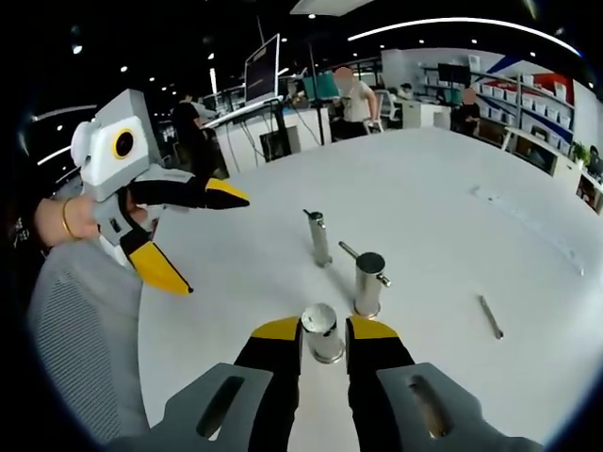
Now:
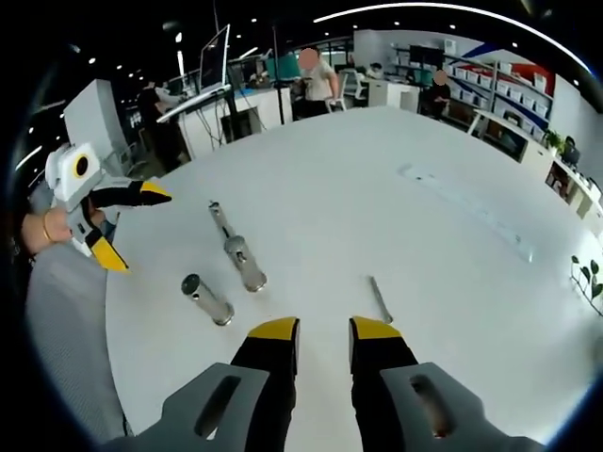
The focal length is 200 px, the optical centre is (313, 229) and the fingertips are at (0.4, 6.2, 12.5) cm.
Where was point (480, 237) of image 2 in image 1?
[545, 254]
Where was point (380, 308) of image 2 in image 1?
[491, 326]
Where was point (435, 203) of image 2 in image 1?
[508, 223]
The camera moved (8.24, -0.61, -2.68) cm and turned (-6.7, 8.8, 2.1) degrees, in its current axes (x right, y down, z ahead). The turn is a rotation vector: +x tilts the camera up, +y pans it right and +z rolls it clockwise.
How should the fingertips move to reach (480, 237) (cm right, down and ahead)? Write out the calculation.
In image 1: (545, 254)
Lens distortion: too large to triangulate
Depth by eye ≈ 21.4 cm
Right of the camera ≈ 24.3 cm
Down from the camera ≈ 1.1 cm
Offset = (right, down, depth) - fingertips = (24.3, 1.1, 21.4) - (0.4, 6.2, 12.5) = (23.9, -5.1, 8.9) cm
Between the fingers? no
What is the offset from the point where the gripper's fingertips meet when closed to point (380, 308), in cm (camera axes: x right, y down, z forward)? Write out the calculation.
In image 1: (491, 326)
Lens distortion: too large to triangulate
Depth by eye ≈ 17.0 cm
Right of the camera ≈ 6.3 cm
Down from the camera ≈ 7.4 cm
Offset = (right, down, depth) - fingertips = (6.3, 7.4, 17.0) - (0.4, 6.2, 12.5) = (5.9, 1.2, 4.5) cm
Between the fingers? no
